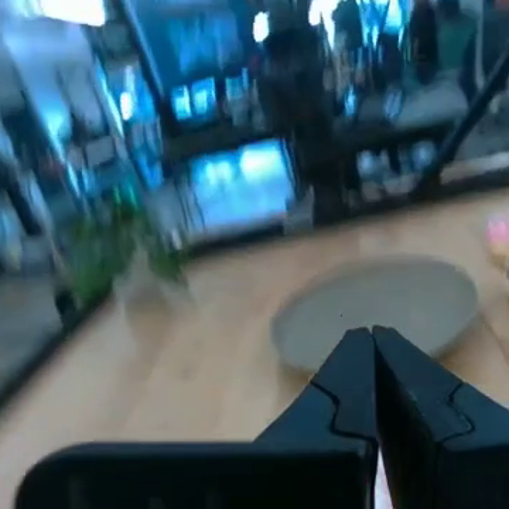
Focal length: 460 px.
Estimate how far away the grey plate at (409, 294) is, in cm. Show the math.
Real span ≈ 19.6 cm
Edges: (272, 325), (477, 297)
Span in pixels = √((477 - 272)² + (325 - 297)²) = 207 px
Depth = focal length · real span / span in pixels = 460 · 19.6 / 207 = 43.6 cm
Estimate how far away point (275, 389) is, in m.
0.389
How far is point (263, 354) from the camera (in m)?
0.444
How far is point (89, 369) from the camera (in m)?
0.498
